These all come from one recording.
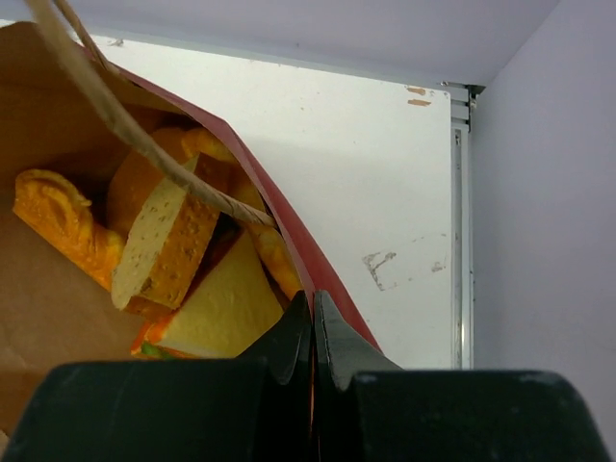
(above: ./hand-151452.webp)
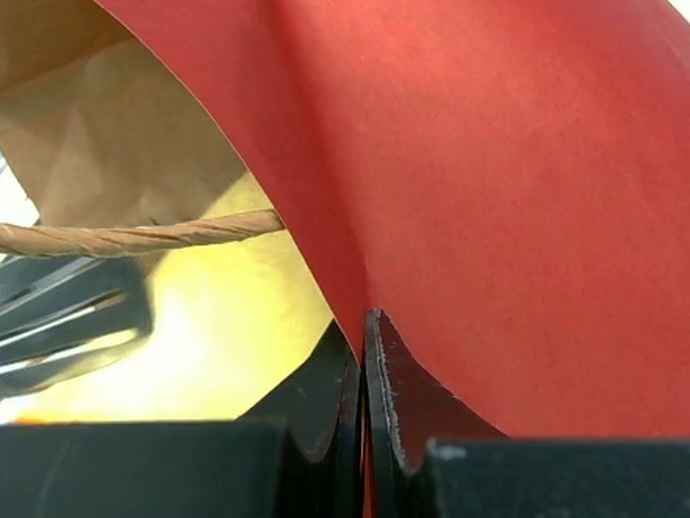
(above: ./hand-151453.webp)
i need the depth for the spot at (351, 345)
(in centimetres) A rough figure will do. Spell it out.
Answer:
twelve centimetres
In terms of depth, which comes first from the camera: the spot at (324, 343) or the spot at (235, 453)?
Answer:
the spot at (235, 453)
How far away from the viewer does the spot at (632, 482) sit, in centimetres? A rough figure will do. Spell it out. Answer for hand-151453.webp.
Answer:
three centimetres
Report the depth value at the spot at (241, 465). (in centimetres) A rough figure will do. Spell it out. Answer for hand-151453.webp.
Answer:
three centimetres
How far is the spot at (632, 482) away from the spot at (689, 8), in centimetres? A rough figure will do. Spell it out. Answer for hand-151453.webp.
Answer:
forty-four centimetres
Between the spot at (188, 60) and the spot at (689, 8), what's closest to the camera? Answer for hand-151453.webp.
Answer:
the spot at (188, 60)
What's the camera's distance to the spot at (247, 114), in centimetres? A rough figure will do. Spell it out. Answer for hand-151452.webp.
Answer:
forty-eight centimetres
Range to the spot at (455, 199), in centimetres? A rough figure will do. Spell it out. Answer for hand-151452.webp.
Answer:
forty-nine centimetres
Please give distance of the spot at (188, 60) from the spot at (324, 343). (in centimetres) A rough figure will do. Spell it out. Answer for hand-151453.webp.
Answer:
six centimetres
